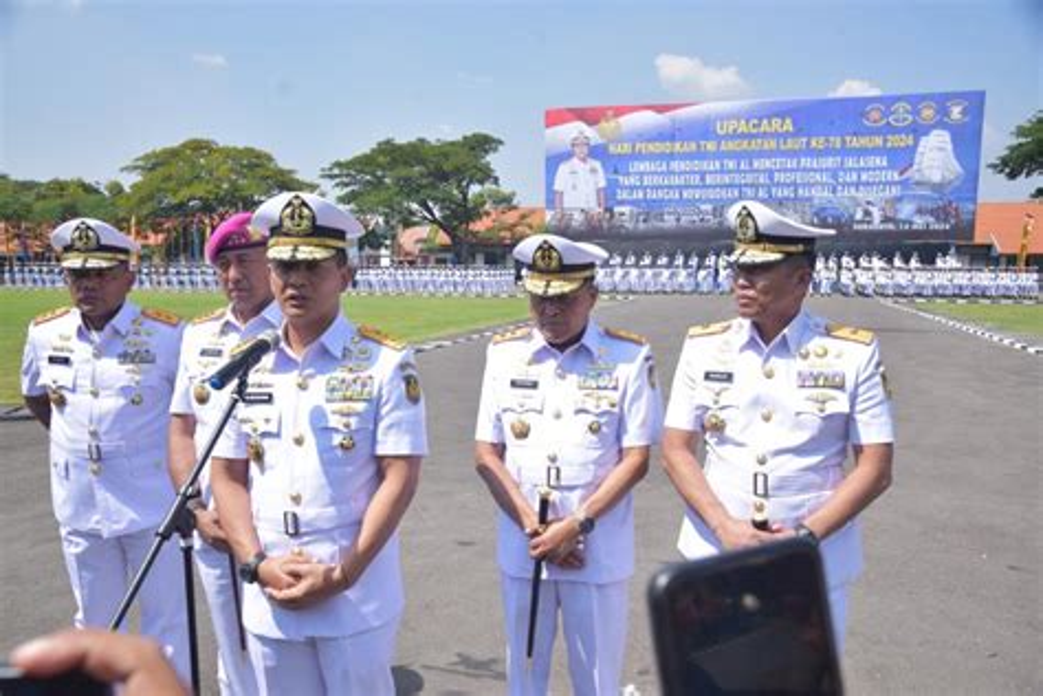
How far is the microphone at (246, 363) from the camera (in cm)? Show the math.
Edge pixels: (212, 388), (275, 330)
Actual size across the view ≈ 26.5 cm
Size in pixels = √((275 − 212)² + (388 − 330)²) = 86 px
Focal length ≈ 780 px
Distance = focal length × actual size / size in pixels = 780 × 26.5 / 86 = 240.3 cm
